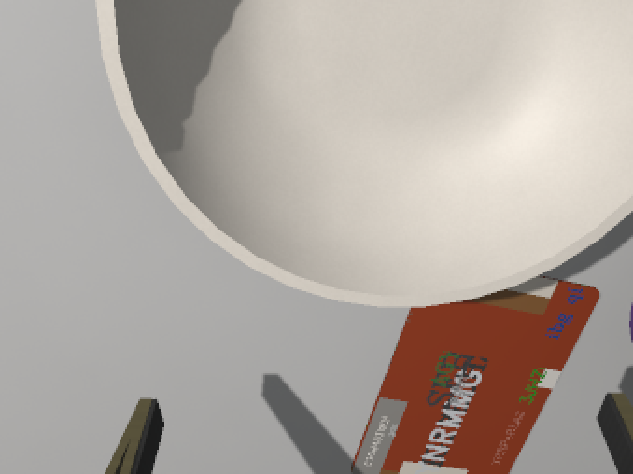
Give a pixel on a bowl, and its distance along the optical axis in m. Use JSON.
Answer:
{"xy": [419, 0], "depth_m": 0.129}

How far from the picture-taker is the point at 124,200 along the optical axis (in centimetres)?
15.4

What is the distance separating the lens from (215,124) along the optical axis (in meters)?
0.128

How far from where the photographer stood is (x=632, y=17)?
4.76 inches

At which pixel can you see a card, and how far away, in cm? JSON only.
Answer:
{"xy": [471, 385], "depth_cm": 18.7}

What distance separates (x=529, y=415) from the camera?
0.195m

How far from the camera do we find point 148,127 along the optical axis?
11.3 centimetres

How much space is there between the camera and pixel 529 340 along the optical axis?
18.0 centimetres
